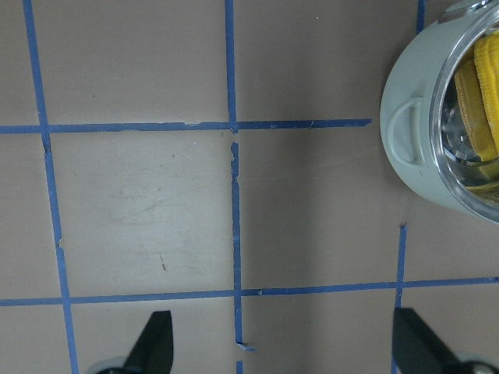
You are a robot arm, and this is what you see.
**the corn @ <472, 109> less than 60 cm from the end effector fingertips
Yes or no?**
yes

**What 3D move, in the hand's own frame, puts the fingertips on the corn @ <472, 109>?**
26.2 cm to the right, 12.5 cm up and 30.1 cm forward

